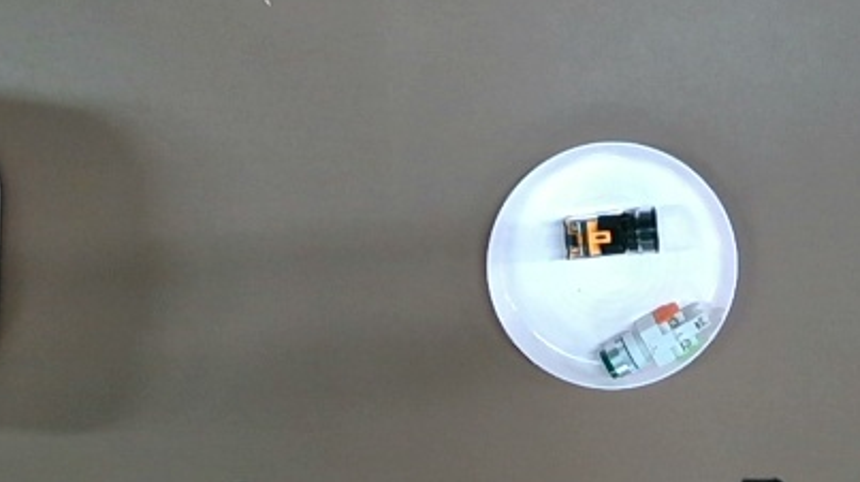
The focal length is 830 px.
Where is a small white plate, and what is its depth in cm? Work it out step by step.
Location: (558, 306)
Edges: (487, 266), (737, 266)
Span in pixels = 737 - 487 = 250 px
True span: about 18.5 cm
Distance from the camera = focal length * true span / span in pixels = 830 * 18.5 / 250 = 61.4 cm
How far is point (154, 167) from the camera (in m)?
0.623
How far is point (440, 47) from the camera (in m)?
0.613
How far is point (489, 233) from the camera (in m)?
0.625
